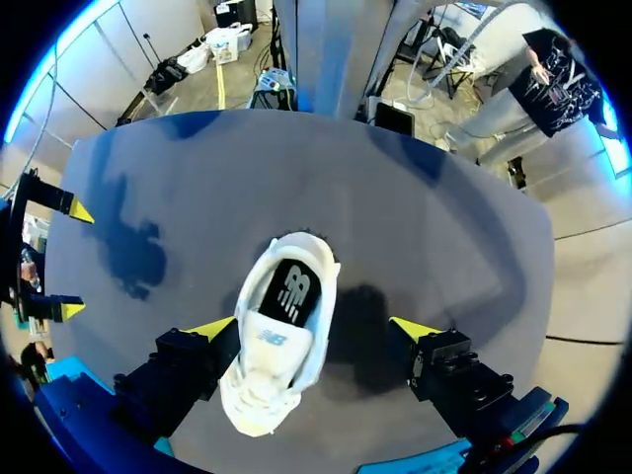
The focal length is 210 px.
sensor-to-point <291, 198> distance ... 0.287 metres.
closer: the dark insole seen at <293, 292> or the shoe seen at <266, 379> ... The shoe.
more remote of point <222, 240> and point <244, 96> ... Point <244, 96>.
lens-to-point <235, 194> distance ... 0.284 metres.
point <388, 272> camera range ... 0.279 metres.
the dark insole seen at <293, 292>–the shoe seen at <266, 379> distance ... 0.100 metres.
